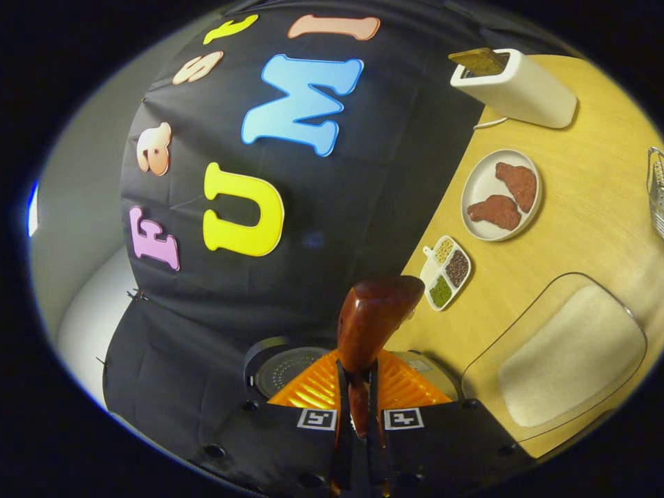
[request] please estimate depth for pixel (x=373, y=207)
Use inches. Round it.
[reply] approx. 25 in
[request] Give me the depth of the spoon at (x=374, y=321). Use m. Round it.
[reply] approx. 0.08 m
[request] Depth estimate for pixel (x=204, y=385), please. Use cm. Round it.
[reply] approx. 68 cm
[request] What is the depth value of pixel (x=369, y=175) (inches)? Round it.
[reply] approx. 23 in
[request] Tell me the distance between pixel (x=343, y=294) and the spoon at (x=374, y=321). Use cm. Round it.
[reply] approx. 75 cm
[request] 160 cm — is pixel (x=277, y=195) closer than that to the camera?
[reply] yes
